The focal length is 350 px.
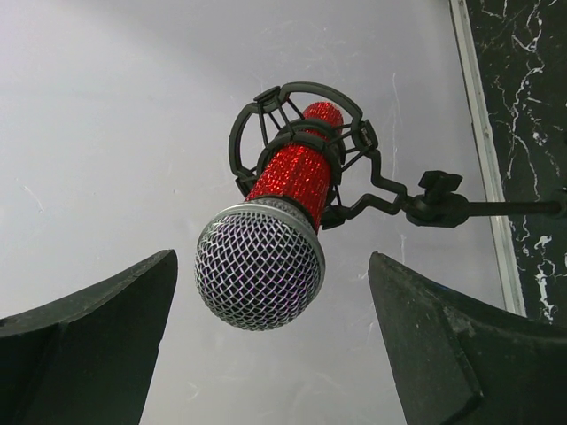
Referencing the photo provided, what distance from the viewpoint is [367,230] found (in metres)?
0.43

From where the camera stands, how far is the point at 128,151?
13.11 inches

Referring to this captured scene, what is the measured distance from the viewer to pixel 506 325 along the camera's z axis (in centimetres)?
7.0

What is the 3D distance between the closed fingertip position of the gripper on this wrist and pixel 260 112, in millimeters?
106

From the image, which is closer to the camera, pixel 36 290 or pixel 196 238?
pixel 36 290

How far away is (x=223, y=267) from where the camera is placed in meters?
0.12

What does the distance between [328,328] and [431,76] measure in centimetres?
41.5

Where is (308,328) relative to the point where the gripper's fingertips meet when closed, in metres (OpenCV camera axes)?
(0.037, 0.106, 0.231)

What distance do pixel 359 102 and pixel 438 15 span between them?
262 mm

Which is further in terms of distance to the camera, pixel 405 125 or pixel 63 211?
pixel 405 125

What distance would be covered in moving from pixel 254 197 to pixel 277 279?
0.135 feet

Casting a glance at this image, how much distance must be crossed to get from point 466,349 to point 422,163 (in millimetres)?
463

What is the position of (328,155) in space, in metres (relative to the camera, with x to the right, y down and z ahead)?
(0.029, -0.034, 0.196)

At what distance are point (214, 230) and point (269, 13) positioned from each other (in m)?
0.39

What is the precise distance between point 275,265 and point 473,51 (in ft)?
1.79

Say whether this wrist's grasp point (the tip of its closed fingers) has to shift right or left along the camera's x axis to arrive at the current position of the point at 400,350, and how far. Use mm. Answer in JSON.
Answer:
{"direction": "right", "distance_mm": 41}

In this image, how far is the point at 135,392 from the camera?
0.10m

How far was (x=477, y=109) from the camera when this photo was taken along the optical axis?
1.642ft

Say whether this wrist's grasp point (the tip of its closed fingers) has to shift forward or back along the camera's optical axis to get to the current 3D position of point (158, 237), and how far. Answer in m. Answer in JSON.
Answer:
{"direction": "forward", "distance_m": 0.182}

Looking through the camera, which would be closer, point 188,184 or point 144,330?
point 144,330

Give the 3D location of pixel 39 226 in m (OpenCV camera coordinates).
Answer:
(-0.204, 0.009, 0.294)

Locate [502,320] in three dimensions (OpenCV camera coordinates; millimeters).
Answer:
(49, 23, 75)

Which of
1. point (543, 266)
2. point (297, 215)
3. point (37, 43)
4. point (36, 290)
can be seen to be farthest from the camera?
point (543, 266)

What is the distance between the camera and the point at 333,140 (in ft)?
0.66

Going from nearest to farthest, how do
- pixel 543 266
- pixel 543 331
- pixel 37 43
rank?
pixel 543 331
pixel 37 43
pixel 543 266

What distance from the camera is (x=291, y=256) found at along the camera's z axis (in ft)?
0.40

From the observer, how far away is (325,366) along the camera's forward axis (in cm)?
38.1
